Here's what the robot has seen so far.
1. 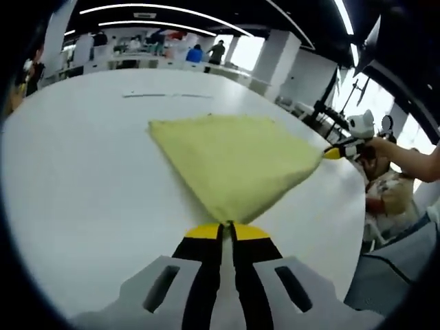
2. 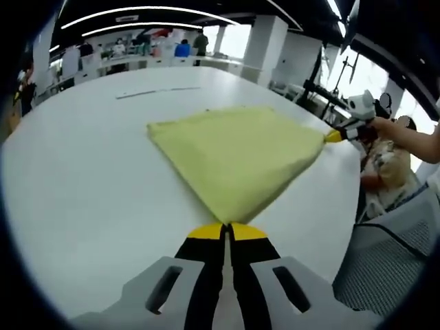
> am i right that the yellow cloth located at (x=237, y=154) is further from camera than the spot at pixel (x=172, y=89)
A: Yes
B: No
B
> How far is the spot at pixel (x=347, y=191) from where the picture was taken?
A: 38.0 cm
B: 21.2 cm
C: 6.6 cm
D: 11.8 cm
B
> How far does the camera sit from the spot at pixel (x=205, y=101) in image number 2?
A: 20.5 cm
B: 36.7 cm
B
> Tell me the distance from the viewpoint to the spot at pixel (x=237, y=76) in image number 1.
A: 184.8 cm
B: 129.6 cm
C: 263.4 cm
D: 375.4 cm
C
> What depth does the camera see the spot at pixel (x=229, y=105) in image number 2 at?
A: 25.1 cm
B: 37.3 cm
B
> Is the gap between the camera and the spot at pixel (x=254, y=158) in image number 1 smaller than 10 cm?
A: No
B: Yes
A
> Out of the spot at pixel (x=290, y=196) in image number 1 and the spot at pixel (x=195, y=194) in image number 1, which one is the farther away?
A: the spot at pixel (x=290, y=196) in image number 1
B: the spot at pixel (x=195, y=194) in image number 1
A
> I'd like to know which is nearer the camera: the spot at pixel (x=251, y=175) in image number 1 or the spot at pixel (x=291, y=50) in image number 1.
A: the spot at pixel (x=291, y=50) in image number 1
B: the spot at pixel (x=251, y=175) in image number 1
B
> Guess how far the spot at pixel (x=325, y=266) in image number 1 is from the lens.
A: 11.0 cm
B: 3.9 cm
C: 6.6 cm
A
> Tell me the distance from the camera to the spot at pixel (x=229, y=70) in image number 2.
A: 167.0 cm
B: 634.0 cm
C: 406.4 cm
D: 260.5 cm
D
